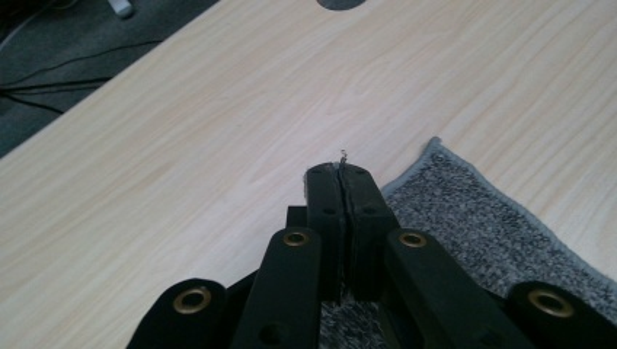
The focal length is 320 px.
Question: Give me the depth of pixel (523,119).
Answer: 206 millimetres

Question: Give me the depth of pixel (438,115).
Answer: 217 millimetres

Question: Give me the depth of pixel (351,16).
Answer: 267 millimetres

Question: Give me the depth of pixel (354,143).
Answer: 218 millimetres

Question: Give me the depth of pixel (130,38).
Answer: 1318 millimetres

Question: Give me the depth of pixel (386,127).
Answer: 219 millimetres

